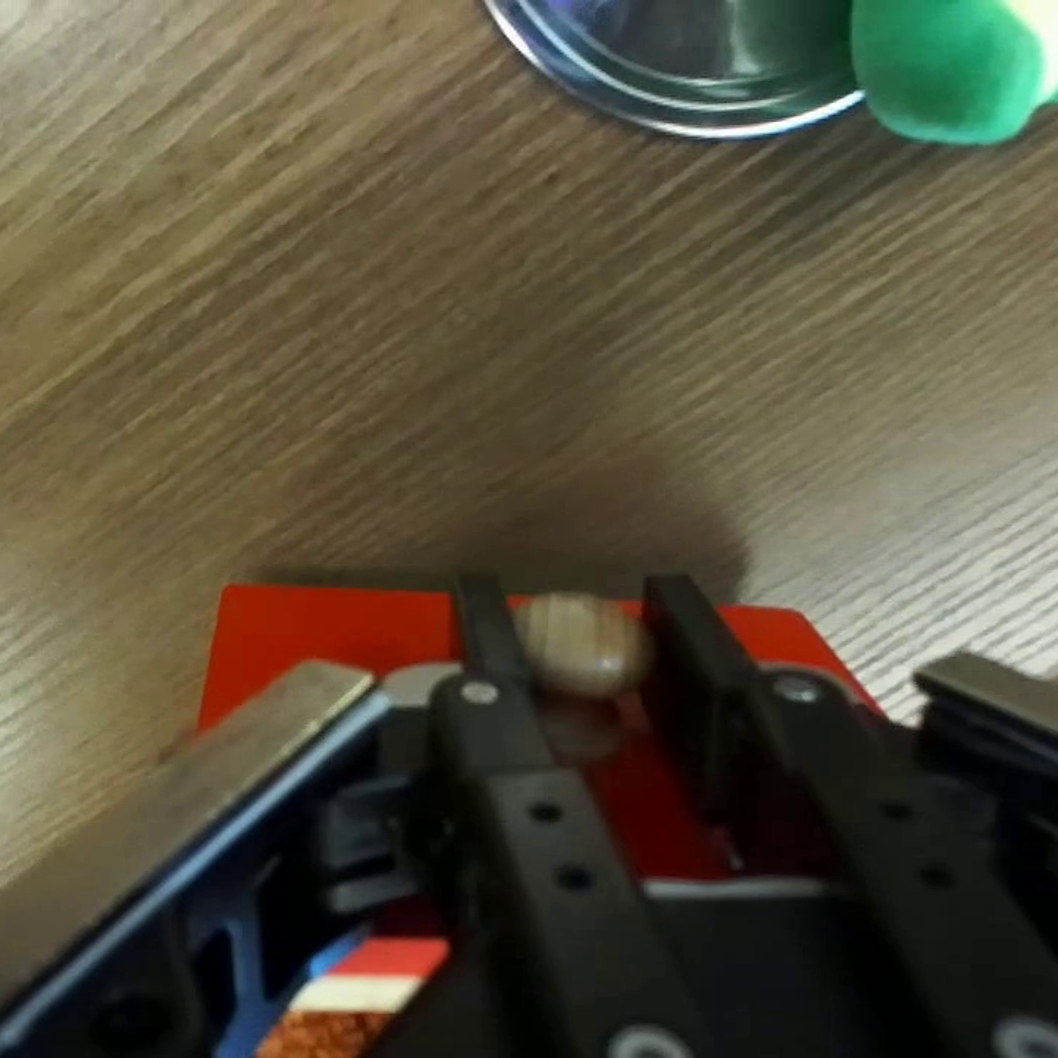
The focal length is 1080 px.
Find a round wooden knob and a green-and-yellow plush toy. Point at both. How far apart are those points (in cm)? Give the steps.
Round wooden knob: at (587, 641), depth ~ 16.2 cm
Green-and-yellow plush toy: at (966, 60), depth ~ 13.9 cm
Gap across the image ~ 9.0 cm
Depth gap = 16.2 - 13.9 = 2.3 cm
Distance = sqrt(gap across the image**2 + depth gap**2) = sqrt(9.0**2 + 2.3**2) = 9.3 cm
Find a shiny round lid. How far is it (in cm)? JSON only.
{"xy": [704, 68], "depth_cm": 17.7}
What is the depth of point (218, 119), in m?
0.180
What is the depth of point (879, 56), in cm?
15.0
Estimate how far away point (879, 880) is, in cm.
8.7
